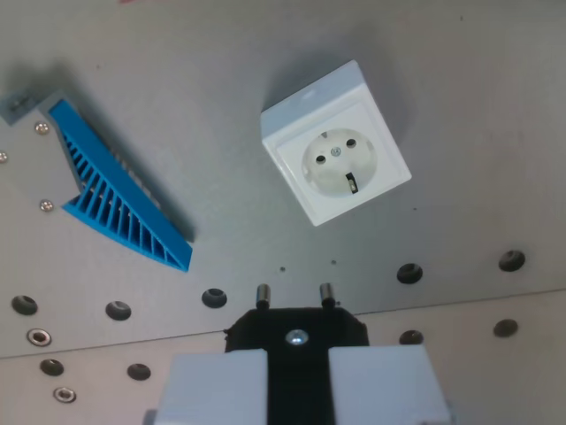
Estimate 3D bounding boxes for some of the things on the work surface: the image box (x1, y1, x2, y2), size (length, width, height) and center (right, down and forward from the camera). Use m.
1. white power socket: [261, 61, 411, 226], [0.061, 0.059, 0.048], [0.028, -0.040, 0.303] m

